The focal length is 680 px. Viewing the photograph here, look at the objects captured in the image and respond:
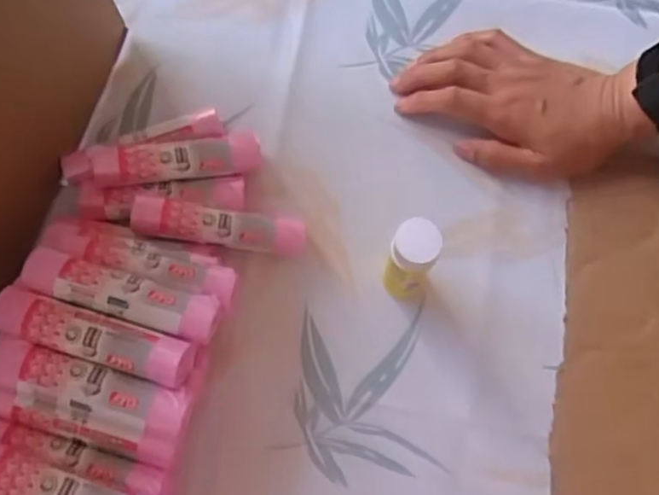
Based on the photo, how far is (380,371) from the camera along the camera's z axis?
48.3 cm

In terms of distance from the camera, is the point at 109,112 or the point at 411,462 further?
the point at 109,112

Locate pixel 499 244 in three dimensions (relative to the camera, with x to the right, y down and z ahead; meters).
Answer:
(0.126, -0.002, 0.513)

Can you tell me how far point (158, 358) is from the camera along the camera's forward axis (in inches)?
15.52

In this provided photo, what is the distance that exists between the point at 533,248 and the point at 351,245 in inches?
5.29

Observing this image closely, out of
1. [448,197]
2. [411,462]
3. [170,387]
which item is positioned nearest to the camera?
[170,387]

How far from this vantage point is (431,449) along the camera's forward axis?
469mm

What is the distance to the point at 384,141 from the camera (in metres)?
0.531

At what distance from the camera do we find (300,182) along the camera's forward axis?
0.524 metres

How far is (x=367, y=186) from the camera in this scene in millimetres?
524

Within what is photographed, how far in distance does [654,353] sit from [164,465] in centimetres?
34.0

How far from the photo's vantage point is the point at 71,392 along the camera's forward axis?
1.269 ft

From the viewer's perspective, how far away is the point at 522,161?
507 mm

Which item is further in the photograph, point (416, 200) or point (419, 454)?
point (416, 200)

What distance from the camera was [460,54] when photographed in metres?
0.514

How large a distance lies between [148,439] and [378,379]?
0.541ft

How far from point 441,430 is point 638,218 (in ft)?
0.702

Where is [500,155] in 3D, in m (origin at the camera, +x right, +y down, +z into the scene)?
(0.127, -0.068, 0.513)

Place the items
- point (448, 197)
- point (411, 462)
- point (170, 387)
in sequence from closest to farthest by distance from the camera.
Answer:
1. point (170, 387)
2. point (411, 462)
3. point (448, 197)

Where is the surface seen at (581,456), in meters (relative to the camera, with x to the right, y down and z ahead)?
(0.170, 0.140, 0.466)

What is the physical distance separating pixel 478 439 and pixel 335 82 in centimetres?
29.0

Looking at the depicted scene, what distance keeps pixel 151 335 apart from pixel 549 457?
0.276 meters

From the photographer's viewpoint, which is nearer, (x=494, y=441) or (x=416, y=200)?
(x=494, y=441)
